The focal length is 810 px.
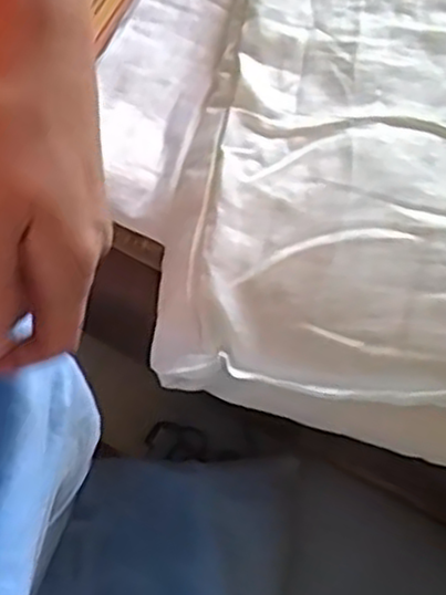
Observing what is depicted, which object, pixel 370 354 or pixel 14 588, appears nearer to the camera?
pixel 14 588

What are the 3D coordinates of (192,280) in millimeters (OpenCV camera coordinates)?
(-27, -14, 690)

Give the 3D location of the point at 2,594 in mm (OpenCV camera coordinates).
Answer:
(-84, 113, 297)

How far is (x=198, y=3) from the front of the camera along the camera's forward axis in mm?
795

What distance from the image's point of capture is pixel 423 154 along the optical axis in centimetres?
70.5

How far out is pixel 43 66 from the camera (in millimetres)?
270

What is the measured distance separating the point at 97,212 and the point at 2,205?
0.133ft

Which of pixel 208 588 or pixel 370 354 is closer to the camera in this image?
pixel 370 354

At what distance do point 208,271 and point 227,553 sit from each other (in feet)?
1.274

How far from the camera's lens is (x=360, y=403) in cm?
67.2

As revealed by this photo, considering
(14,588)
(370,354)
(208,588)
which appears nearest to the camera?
(14,588)

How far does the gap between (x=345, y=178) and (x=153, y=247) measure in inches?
7.15

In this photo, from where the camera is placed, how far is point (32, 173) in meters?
0.270

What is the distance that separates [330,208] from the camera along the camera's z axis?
2.260 ft

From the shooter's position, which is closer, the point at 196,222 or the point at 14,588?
the point at 14,588

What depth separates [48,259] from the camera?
28.8 cm

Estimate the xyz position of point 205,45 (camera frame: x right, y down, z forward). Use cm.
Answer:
(-1.8, -23.8, 77.4)

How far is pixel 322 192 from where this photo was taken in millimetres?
693

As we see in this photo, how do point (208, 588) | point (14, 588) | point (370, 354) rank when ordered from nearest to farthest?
1. point (14, 588)
2. point (370, 354)
3. point (208, 588)

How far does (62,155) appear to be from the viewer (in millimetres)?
280

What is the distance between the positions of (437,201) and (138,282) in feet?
0.898

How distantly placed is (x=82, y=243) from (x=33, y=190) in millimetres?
30

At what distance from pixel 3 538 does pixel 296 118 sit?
0.502 metres
